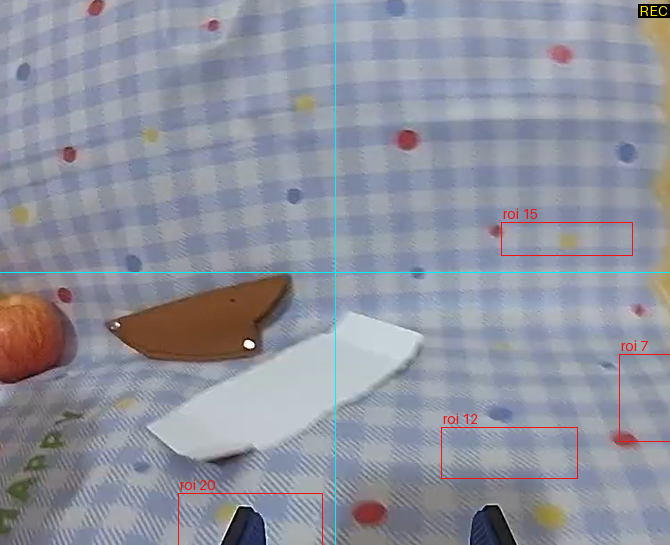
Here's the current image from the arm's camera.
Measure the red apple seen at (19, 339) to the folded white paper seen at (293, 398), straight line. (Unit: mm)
235 millimetres

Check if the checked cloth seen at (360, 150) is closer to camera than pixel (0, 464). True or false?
False

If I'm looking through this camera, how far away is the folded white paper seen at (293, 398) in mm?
309 millimetres

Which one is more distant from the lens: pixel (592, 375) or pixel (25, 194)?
Pixel (25, 194)

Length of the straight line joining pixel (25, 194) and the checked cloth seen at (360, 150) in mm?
262 millimetres

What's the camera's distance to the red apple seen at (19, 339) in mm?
382 millimetres

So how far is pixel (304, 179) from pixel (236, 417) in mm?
178 millimetres

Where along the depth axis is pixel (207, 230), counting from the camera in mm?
401 millimetres

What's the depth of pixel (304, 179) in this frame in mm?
393 millimetres

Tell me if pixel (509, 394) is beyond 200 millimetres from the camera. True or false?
True

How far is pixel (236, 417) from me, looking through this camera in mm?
294 millimetres

